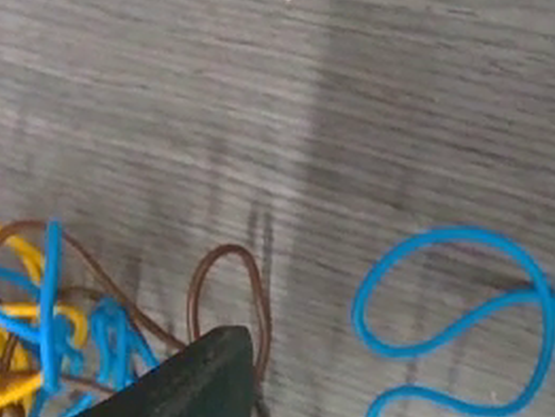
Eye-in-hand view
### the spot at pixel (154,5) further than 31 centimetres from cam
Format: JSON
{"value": false}

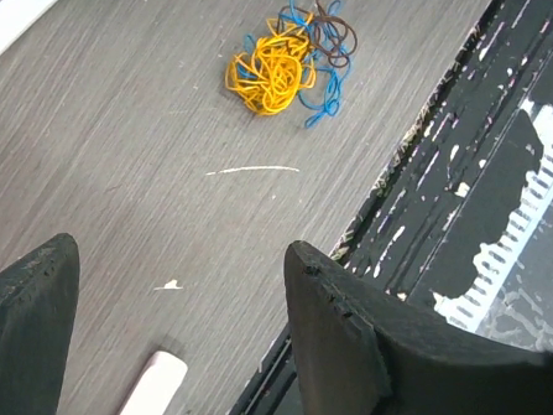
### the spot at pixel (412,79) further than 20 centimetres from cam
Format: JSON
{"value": true}

